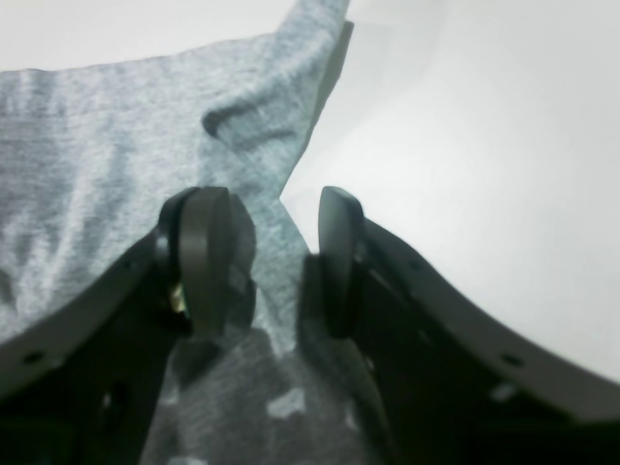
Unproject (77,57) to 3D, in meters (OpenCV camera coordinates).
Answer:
(-0.102, -0.076, 0.149)

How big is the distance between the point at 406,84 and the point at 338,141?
0.103 feet

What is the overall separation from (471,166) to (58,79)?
157mm

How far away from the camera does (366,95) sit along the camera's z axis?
0.132 meters

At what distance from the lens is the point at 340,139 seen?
0.132m

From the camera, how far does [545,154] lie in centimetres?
12.3

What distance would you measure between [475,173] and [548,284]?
0.044 meters

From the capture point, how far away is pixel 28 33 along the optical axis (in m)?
0.151

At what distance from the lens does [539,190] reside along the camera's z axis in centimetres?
12.3

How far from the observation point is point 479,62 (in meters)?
0.126

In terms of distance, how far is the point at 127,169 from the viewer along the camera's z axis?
0.416ft

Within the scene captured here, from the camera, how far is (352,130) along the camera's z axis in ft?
0.434

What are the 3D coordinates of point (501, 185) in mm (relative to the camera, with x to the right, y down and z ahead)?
(66, -16, 125)

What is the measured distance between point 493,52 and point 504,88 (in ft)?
0.043

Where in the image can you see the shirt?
[74,161]
